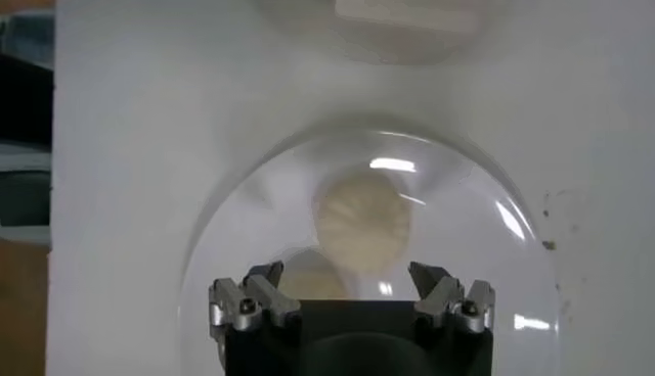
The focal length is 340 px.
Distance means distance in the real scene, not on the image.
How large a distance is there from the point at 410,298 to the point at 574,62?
0.282 meters

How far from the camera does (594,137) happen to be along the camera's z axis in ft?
1.065

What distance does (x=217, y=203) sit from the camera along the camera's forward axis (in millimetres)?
296

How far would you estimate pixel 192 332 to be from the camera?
0.268 meters

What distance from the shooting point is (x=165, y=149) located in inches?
11.67

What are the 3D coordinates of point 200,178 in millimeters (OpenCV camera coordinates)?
(-116, -10, 296)

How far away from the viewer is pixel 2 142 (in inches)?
26.21

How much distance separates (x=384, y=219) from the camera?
29.4 cm

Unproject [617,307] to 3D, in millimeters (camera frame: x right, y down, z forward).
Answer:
(270, 111, 314)

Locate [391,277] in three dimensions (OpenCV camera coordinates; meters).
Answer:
(0.053, 0.078, 0.296)

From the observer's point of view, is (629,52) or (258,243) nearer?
(258,243)

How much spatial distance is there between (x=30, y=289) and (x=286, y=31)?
1105 millimetres

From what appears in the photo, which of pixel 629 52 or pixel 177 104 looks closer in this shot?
pixel 177 104

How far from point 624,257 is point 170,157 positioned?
1.425ft

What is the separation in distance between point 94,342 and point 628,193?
0.505 meters

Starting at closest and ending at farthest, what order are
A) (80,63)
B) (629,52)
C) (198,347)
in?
(198,347)
(80,63)
(629,52)

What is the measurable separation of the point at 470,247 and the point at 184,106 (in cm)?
28.7

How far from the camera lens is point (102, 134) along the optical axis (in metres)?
0.294

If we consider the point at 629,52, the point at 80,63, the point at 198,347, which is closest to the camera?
the point at 198,347

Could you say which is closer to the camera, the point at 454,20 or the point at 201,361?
the point at 201,361

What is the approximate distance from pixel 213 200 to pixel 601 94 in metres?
0.387

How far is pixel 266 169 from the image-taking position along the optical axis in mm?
276

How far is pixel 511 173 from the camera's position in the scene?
0.316 meters
